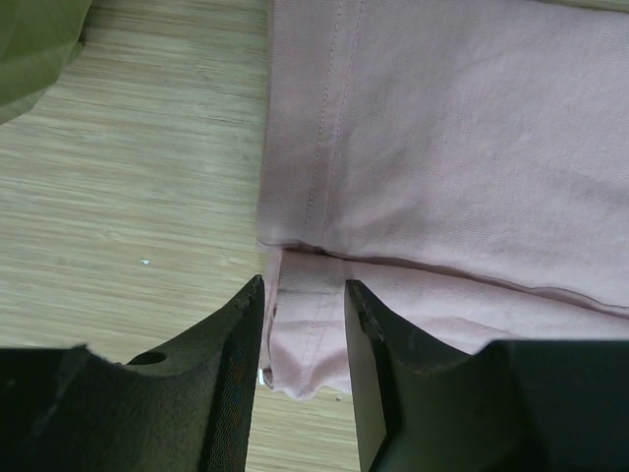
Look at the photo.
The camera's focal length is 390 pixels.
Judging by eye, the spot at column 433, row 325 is 17.8 centimetres from the camera.
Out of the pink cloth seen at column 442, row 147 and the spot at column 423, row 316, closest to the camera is the pink cloth seen at column 442, row 147.
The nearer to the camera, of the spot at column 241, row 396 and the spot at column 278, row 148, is the spot at column 241, row 396.
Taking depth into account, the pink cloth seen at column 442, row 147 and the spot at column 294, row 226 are 6.6 centimetres apart.
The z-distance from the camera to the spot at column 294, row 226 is 16.3 centimetres.
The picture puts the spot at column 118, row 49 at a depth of 13.9 centimetres.
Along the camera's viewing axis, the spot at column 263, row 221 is 16.3 centimetres out.
